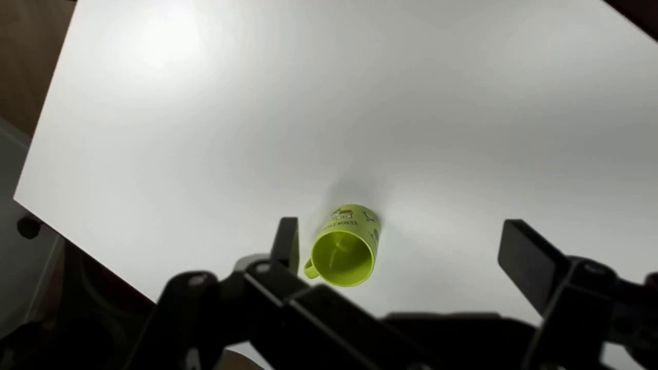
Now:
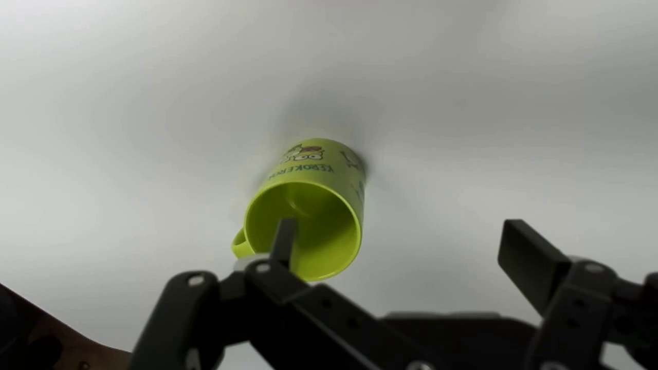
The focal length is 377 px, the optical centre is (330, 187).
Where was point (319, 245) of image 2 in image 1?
[354, 268]
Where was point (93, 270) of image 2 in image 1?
hidden
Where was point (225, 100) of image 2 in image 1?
[296, 187]
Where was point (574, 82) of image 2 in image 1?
[494, 165]
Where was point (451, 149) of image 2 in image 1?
[429, 207]
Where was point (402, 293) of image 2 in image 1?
[413, 301]
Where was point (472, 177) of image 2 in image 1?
[445, 222]
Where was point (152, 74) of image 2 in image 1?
[255, 175]
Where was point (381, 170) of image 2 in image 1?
[389, 221]
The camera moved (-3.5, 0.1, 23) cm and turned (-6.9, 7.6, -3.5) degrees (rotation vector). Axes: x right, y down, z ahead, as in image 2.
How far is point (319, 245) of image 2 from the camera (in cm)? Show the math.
In image 1: (354, 268)
Lens distortion: small
Without the rotation = (354, 268) rotated by (6.9, -7.6, 3.5) degrees = (300, 221)
Disparity in y = 221 - 245 = -24 px
Pixels from centre = 221 - 187 = 34 px
Depth = (focal length * move down - pixels from centre * move ahead) / disparity = (377 * 0.1 - 34 * 23) / (-24) = (37.7 - 782) / (-24) = -744.3 / (-24) = 31.0 cm
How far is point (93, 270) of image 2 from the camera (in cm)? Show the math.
In image 1: hidden, so can't triangulate
Depth ≈ 43.6 cm
